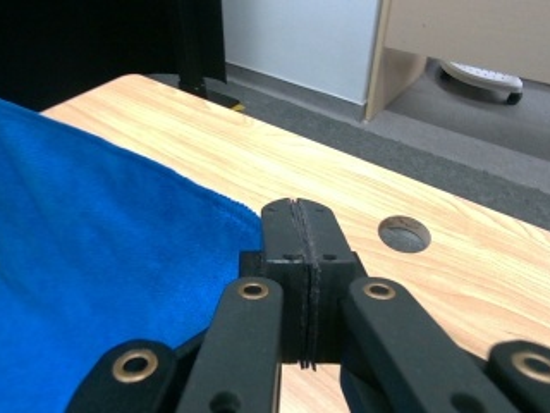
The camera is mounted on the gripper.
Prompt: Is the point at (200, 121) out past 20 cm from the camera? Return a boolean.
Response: True

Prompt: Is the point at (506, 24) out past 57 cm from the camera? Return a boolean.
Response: True

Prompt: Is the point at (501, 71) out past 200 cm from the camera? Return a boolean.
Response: False

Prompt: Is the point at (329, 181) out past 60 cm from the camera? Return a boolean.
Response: False

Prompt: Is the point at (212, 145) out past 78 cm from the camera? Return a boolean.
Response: False

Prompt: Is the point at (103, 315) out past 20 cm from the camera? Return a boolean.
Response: True

